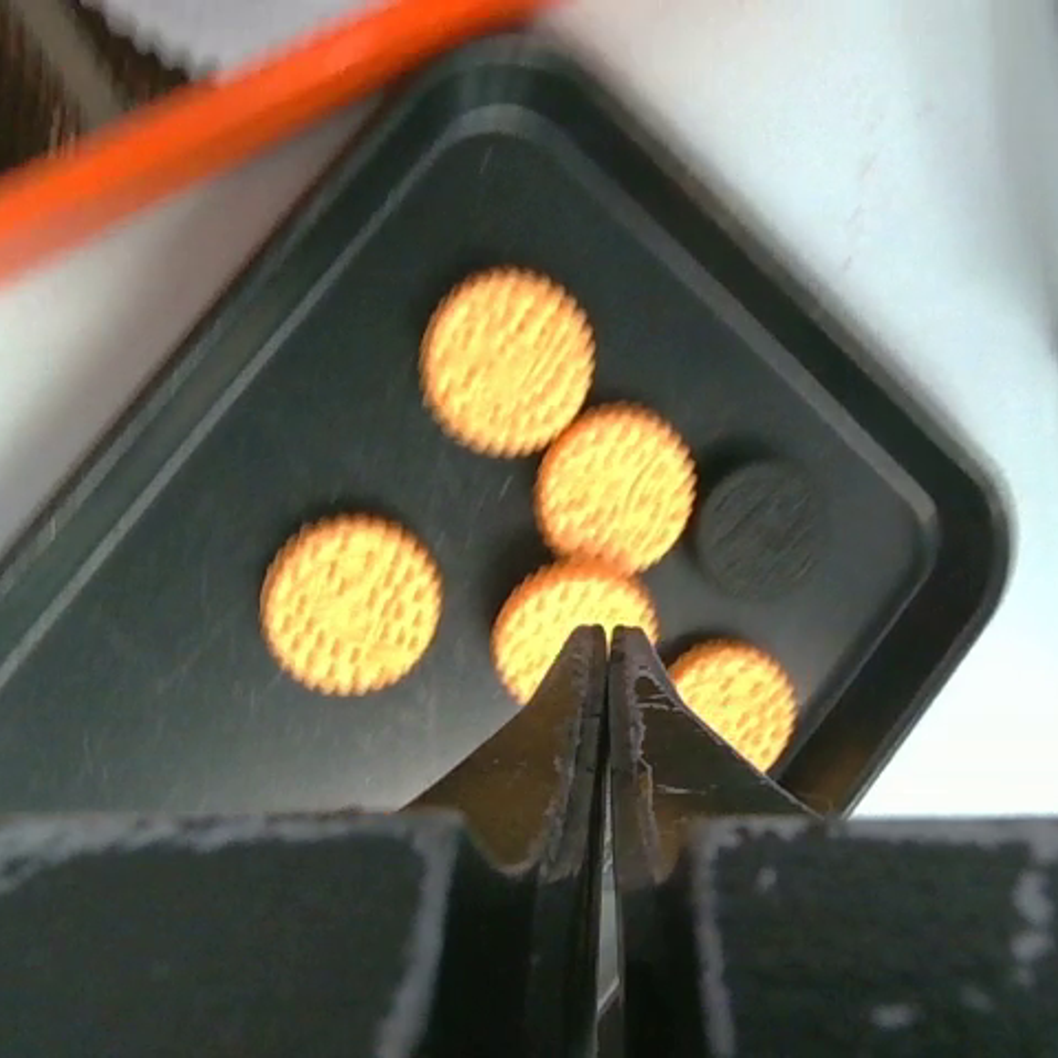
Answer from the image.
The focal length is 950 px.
| breadth of the orange cookie at (349, 585) (mm) | 48 |
